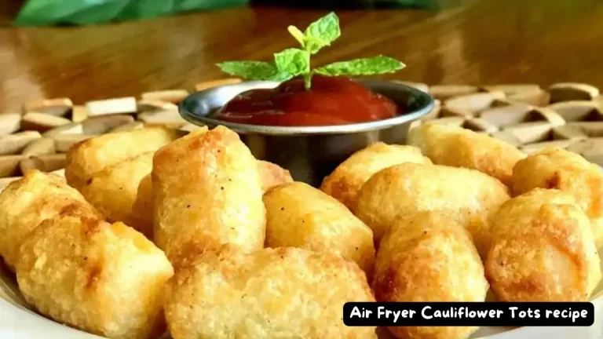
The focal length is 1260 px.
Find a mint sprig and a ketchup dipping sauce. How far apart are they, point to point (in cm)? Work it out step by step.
Mint sprig: at (302, 58), depth ~ 33.0 cm
Ketchup dipping sauce: at (308, 103), depth ~ 32.5 cm
Gap in the image plane ~ 1.2 cm
Depth gap = 33.0 - 32.5 = 0.5 cm
Total distance = sqrt(gap in the image plane**2 + depth gap**2) = sqrt(1.2**2 + 0.5**2) = 1.3 cm
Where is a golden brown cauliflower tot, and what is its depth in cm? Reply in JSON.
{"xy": [431, 196], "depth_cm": 27.5}
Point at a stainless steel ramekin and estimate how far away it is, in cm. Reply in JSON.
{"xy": [311, 140], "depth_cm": 32.0}
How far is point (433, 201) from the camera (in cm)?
27.4
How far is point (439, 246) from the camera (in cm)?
25.0
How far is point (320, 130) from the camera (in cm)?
31.6
